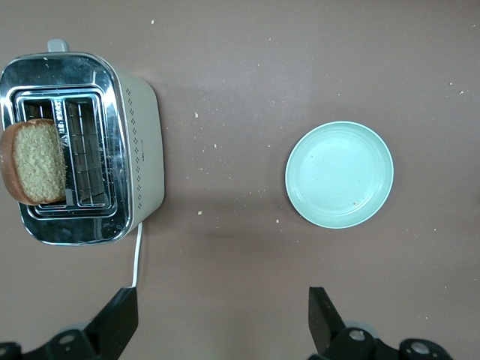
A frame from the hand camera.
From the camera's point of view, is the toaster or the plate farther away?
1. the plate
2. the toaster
1
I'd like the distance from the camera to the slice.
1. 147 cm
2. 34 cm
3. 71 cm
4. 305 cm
2
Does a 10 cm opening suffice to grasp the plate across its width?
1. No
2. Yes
1
